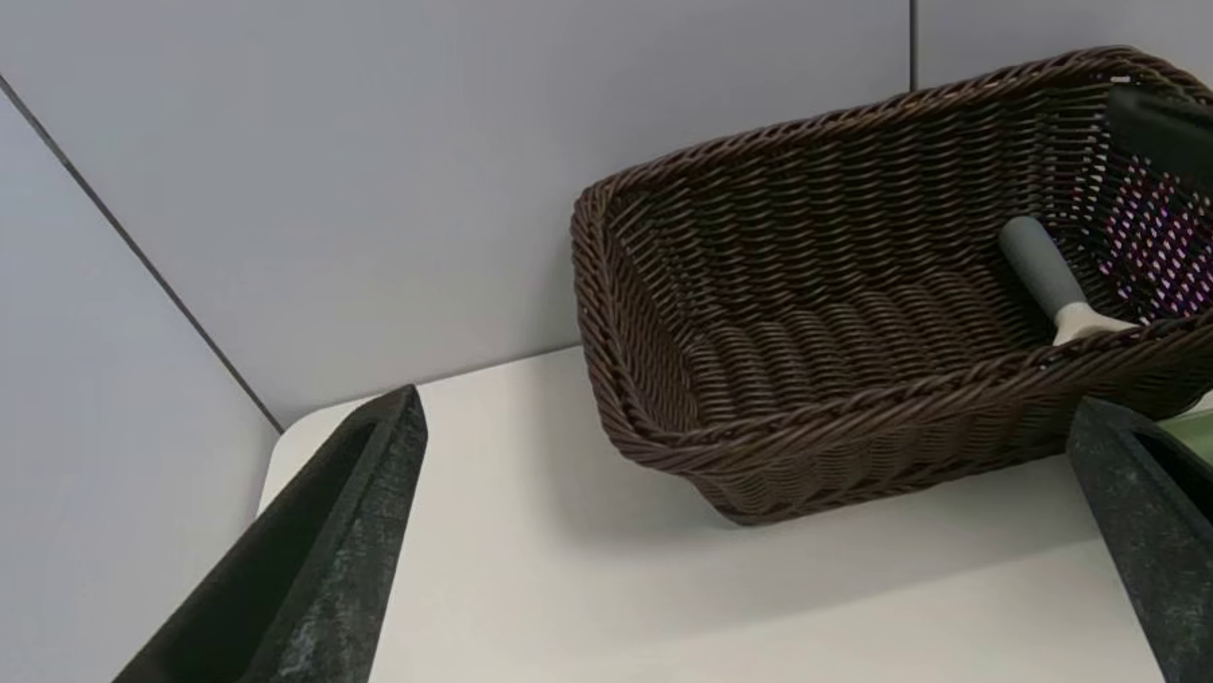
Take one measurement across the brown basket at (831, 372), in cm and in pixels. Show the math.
Real size ~ 18.9 cm
Edge pixels: (901, 96), (992, 469)
Apparent size = sqrt((992 - 901)**2 + (469 - 96)**2) = 384 px
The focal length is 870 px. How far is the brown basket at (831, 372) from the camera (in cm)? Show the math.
Depth = focal length * real size / apparent size = 870 * 18.9 / 384 = 42.8 cm
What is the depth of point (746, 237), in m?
0.46
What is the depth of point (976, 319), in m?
0.45
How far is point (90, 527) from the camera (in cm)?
36.9
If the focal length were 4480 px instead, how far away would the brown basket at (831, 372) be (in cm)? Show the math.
Depth = focal length * real size / apparent size = 4480 * 18.9 / 384 = 220.5 cm
